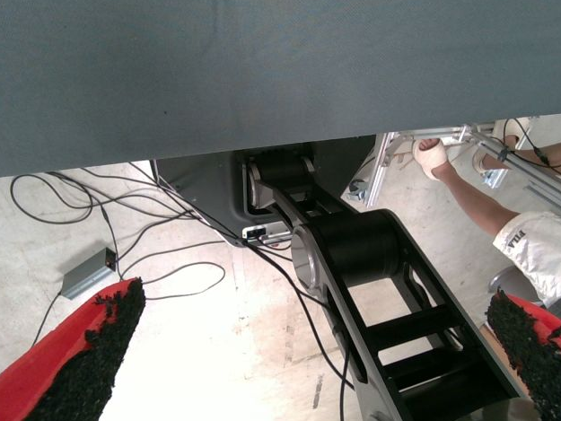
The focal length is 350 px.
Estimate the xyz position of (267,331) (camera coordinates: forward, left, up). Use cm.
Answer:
(170.9, 6.2, -59.4)

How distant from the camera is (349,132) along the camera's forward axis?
25.4cm

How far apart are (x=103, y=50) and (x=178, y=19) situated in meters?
0.041

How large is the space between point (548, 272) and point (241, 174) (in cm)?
89.8

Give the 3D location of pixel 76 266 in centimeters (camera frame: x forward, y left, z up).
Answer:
(118.6, 69.3, -18.9)

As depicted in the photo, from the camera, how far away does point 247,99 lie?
216mm

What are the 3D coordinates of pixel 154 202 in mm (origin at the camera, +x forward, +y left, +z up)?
(1121, 401, 25)

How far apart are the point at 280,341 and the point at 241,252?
2.207 feet

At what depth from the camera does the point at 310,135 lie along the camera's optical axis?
24.5 centimetres

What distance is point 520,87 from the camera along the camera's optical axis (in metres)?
0.281

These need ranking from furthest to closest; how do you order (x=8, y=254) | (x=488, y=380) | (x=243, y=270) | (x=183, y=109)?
(x=243, y=270) > (x=8, y=254) > (x=488, y=380) > (x=183, y=109)

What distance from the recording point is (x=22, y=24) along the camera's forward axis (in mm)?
163

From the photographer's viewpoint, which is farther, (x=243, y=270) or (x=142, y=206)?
(x=243, y=270)

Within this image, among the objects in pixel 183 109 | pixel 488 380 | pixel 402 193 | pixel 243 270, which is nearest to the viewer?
pixel 183 109

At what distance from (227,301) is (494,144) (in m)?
1.143

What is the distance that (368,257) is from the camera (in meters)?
0.542

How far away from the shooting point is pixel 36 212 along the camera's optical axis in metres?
1.053

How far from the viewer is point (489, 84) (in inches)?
10.61

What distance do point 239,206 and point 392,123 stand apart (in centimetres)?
66.6

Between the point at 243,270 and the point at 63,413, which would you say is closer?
the point at 63,413

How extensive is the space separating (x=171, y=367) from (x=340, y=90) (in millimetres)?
1728

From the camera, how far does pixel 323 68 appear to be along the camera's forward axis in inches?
8.67
